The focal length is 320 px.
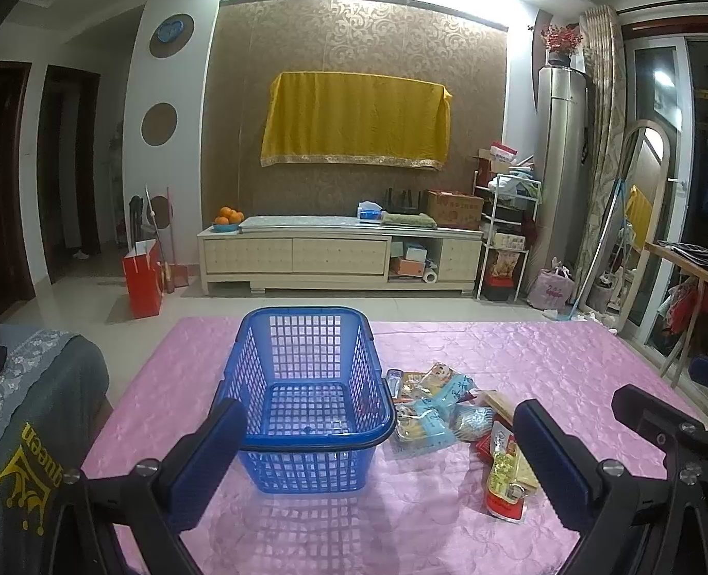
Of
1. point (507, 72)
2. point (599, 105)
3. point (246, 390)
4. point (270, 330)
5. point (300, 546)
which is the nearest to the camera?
point (300, 546)

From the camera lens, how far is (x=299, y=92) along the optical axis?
5.267ft

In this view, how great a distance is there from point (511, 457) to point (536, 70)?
240.9 centimetres

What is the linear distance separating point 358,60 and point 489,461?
2.066 metres

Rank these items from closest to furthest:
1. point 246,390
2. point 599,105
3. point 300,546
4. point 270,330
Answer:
point 300,546 → point 246,390 → point 270,330 → point 599,105

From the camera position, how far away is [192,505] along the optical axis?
6.3cm

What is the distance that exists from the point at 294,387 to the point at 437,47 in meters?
2.121

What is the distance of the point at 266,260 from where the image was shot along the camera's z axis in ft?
5.709

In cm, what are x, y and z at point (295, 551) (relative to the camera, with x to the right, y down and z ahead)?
(-6.6, 26.3, 23.3)

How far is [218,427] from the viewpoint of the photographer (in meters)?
0.087

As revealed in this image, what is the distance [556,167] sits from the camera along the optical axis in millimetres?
1573

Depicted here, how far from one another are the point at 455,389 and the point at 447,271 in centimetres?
150.0

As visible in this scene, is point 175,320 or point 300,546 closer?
point 300,546

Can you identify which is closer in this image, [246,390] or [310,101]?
[246,390]

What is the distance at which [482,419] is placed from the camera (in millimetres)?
396

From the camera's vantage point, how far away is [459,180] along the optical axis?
1.949 metres

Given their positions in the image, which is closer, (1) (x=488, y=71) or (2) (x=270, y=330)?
(2) (x=270, y=330)

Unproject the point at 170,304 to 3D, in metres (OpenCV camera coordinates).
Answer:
(-1.090, 0.087, 1.644)

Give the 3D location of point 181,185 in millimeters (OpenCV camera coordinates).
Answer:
(-1149, -683, 1800)

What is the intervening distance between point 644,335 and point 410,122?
2.000 meters

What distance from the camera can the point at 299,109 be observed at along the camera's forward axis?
1648mm

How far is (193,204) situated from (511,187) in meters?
2.005

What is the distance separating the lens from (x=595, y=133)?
142.8 centimetres
